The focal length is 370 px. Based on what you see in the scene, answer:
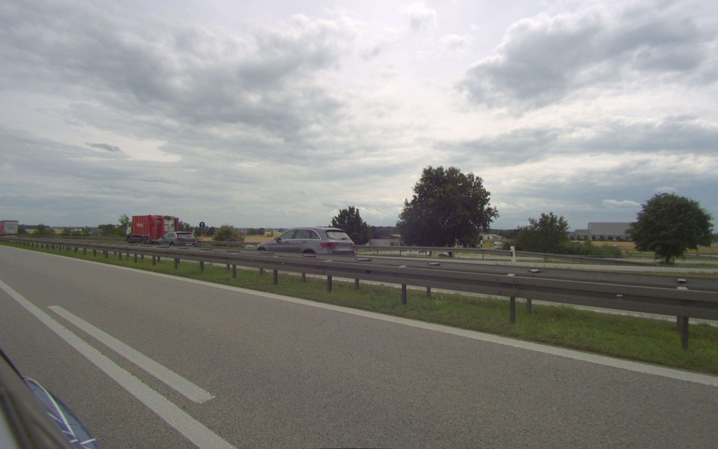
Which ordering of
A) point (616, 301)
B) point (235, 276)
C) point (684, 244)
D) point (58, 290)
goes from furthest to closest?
point (684, 244), point (235, 276), point (58, 290), point (616, 301)

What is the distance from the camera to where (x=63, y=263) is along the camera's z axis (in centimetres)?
1718

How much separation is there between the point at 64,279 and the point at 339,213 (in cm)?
5635

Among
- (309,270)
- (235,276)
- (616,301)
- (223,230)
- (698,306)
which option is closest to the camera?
(698,306)

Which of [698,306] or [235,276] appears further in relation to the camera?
[235,276]

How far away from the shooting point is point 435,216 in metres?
38.7

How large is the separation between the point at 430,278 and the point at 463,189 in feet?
120

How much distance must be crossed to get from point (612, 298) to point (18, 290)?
12.6 meters

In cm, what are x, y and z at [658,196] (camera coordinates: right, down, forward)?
(3341, -280, 4084)

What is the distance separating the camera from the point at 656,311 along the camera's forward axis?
4.29m

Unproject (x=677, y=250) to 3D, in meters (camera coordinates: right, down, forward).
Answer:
(33.55, 2.75, 38.63)

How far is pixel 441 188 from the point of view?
41245mm

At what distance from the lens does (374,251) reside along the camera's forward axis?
11408 mm

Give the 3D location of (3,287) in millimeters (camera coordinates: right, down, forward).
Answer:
(-9300, 1674, 9933)

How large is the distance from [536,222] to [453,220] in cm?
3579

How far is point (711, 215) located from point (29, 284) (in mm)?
52410

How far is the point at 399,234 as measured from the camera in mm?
41059

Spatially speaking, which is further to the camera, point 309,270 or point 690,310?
point 309,270

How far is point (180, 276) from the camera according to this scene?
37.7 ft

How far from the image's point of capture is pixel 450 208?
37738mm

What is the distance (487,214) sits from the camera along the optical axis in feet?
133

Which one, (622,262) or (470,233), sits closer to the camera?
(622,262)

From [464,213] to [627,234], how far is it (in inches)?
794
